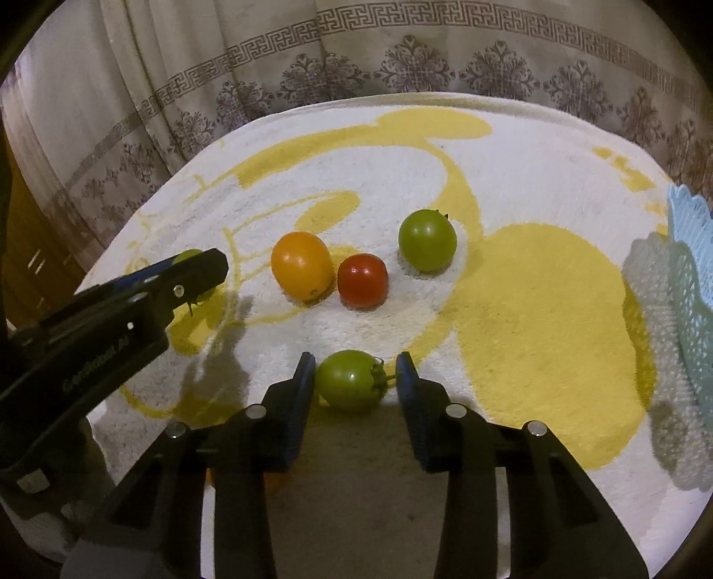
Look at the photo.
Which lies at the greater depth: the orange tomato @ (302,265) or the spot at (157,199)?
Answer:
spot at (157,199)
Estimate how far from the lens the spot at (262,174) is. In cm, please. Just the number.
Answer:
26.6
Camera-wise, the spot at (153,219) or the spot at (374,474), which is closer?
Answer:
spot at (374,474)
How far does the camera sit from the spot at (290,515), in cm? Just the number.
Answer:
9.1
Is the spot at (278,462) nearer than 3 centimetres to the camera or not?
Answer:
no
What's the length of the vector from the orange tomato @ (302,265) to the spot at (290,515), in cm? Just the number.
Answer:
12.8
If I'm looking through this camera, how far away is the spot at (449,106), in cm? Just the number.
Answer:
31.7
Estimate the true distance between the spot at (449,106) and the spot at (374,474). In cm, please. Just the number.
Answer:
43.4
